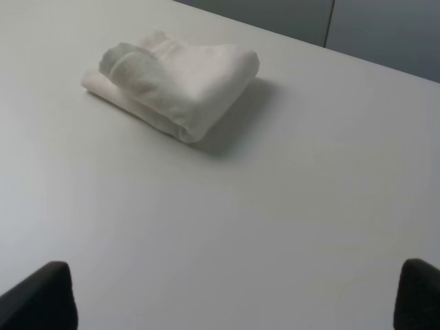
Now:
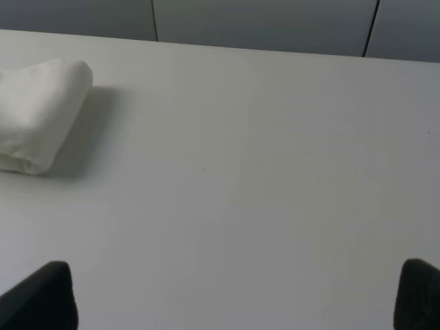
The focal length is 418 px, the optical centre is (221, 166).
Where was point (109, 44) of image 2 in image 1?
[281, 41]
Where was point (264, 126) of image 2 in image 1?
[418, 161]
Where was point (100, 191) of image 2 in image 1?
[236, 175]
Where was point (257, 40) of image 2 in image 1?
[432, 70]
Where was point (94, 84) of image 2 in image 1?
[257, 75]
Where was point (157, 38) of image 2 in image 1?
[324, 45]
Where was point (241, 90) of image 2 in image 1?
[403, 117]
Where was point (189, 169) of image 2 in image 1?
[326, 181]
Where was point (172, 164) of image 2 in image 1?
[310, 171]
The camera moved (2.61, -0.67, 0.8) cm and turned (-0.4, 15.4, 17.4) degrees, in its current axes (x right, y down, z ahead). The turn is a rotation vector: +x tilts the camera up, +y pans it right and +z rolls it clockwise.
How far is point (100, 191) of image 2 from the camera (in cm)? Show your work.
Match in image 1: (236, 175)
Lens distortion: small
Corrected for the turn = (236, 175) rotated by (0.4, -15.4, -17.4) degrees = (125, 185)
Shift in x = 125 - 100 = 25 px
Pixels from centre = 125 - 221 = -96 px
Depth = (focal length * move right - pixels from centre * move ahead) / shift = (418 * 2.61 - (-96) * 0.8) / 25 = (1090.98 - (-76.8)) / 25 = 1167.78 / 25 = 46.7 cm
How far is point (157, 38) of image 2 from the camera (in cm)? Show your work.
Match in image 1: (324, 45)
Lens distortion: small
Corrected for the turn = (324, 45) rotated by (0.4, -15.4, -17.4) degrees = (171, 36)
Shift in x = 171 - 157 = 14 px
Pixels from centre = 171 - 221 = -50 px
Depth = (focal length * move right - pixels from centre * move ahead) / shift = (418 * 2.61 - (-50) * 0.8) / 14 = (1090.98 - (-40)) / 14 = 1130.98 / 14 = 80.8 cm
